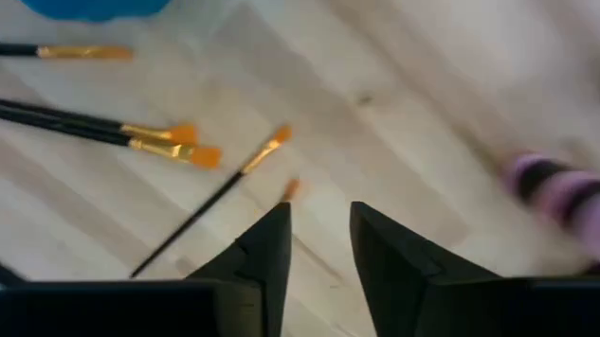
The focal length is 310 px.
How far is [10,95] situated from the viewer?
0.199 metres

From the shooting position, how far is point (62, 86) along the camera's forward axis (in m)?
0.196

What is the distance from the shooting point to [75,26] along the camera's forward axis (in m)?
0.183

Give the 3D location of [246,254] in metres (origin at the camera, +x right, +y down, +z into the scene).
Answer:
(-0.012, 0.019, 0.069)

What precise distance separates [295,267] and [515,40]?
8.17 inches

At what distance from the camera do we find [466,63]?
0.184 meters

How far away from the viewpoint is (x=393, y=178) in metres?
0.210

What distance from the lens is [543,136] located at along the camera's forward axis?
19.7 cm

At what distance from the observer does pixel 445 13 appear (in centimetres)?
17.5

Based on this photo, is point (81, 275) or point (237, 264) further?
point (81, 275)

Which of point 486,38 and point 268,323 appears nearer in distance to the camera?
point 268,323

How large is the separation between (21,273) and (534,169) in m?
0.381

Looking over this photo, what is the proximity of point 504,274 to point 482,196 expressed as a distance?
0.069 m

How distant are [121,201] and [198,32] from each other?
132mm

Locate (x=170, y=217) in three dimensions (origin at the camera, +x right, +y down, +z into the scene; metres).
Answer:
(-0.095, 0.036, 0.226)

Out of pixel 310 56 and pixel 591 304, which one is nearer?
pixel 591 304

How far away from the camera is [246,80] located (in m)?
0.191
